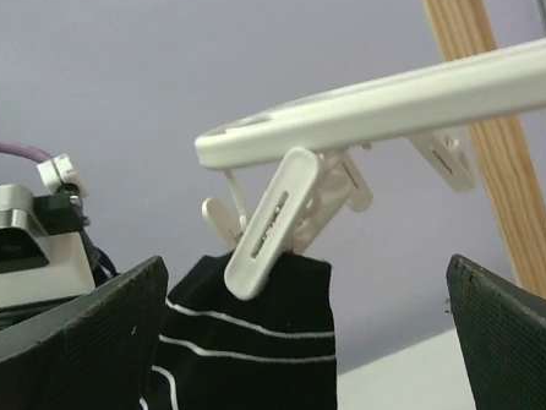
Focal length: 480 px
Operator: The clip seen at (278, 225) — depth? Give it in centimetres. Use a full sentence.
Robot: The clip seen at (278, 225) appears at a camera distance of 15.4 cm.
Operator: Point (135, 192) — depth? Give it in centimetres. Use a full sentence.
Robot: Point (135, 192) appears at a camera distance of 79.4 cm.
Operator: Point (87, 148) — depth? Give it in centimetres. Use a full sentence.
Robot: Point (87, 148) appears at a camera distance of 77.4 cm.
